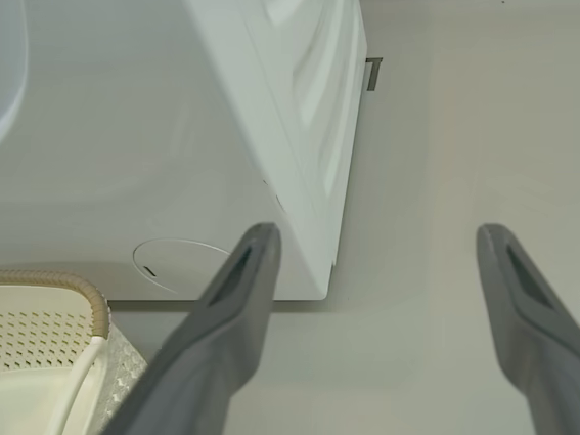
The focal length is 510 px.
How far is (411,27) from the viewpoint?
745 millimetres

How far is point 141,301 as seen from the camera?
0.54m

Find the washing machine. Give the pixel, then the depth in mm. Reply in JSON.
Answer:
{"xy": [165, 29], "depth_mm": 248}

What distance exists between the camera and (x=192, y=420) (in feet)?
0.21

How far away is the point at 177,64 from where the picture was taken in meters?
0.27

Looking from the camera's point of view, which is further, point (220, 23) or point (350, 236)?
point (350, 236)

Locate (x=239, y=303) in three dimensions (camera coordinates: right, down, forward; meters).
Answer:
(-0.007, 0.013, 0.078)

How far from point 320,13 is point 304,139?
13.9 cm

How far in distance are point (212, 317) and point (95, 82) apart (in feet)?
0.80

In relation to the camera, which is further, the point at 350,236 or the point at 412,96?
the point at 412,96

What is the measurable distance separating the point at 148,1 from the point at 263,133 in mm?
106

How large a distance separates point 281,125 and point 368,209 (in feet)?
0.73

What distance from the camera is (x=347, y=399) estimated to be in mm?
426

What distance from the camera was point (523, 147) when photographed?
0.55m

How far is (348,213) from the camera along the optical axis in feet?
1.80

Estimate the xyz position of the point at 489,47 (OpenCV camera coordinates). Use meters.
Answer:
(0.283, -0.243, 0.676)

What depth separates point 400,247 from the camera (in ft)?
1.66

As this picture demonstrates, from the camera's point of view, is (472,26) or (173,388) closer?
(173,388)
